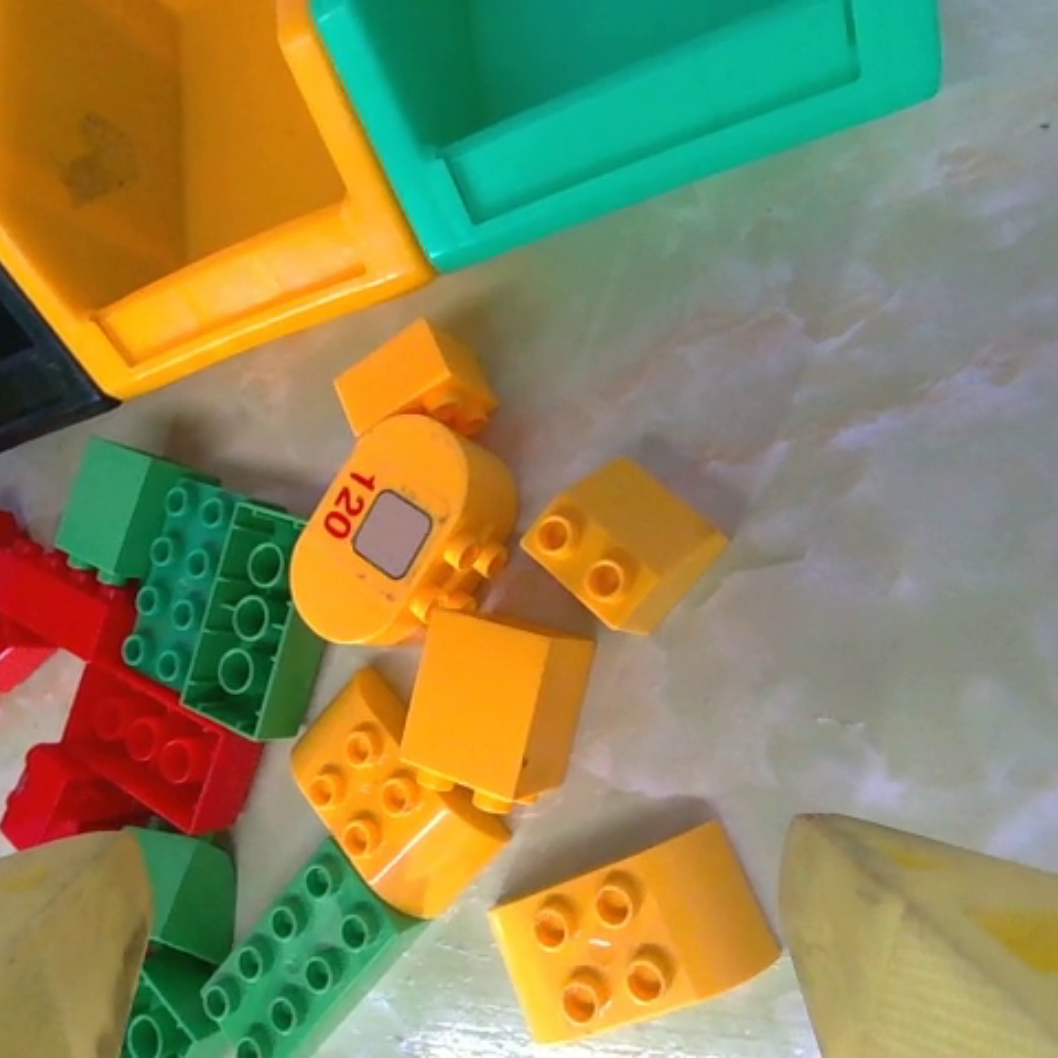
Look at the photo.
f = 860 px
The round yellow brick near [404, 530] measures 5 cm across.
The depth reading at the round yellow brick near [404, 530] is 22 cm.
